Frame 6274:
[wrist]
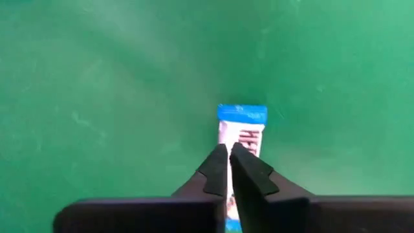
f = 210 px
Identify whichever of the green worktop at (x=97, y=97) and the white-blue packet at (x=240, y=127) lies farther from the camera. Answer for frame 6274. The green worktop.
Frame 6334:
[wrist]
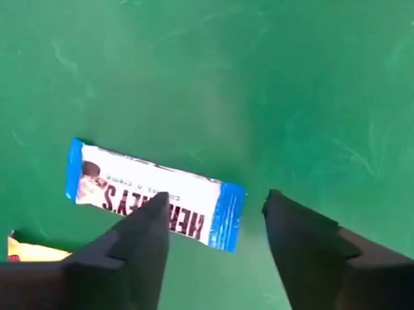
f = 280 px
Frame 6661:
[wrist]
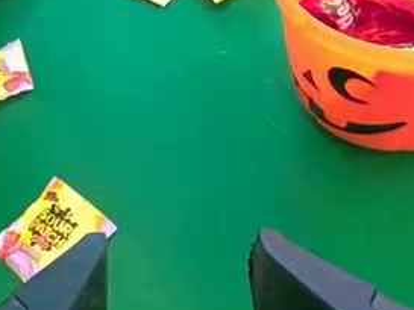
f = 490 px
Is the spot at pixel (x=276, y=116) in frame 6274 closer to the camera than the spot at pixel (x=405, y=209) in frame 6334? No.
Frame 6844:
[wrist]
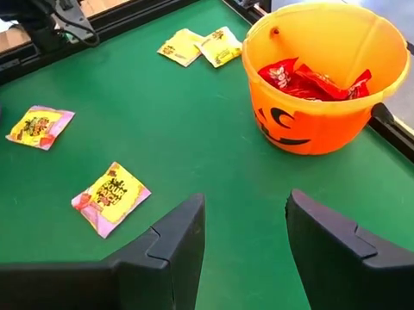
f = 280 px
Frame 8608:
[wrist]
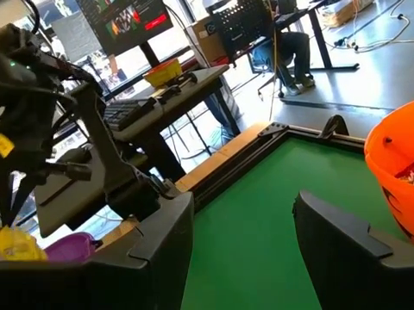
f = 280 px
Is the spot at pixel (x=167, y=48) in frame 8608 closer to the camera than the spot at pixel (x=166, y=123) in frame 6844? No.
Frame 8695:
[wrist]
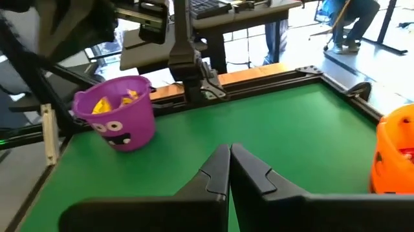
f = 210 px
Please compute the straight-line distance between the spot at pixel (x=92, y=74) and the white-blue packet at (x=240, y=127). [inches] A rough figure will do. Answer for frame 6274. 5 in.
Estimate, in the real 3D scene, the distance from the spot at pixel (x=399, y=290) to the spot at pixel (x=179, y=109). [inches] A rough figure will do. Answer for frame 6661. 9 in.
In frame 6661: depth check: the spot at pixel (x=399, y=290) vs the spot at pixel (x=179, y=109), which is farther The spot at pixel (x=179, y=109).
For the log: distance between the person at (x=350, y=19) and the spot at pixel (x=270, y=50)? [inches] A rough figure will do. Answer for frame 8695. 38 in.
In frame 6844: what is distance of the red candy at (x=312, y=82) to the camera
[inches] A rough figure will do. 15 in.
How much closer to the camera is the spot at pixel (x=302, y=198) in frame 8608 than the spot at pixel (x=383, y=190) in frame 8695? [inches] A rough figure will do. 6 in.
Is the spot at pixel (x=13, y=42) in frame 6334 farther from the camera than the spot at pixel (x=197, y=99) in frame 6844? No.
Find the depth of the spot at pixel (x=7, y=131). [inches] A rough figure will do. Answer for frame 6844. 19 in.
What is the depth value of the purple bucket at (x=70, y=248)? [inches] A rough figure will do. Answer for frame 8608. 19 in.
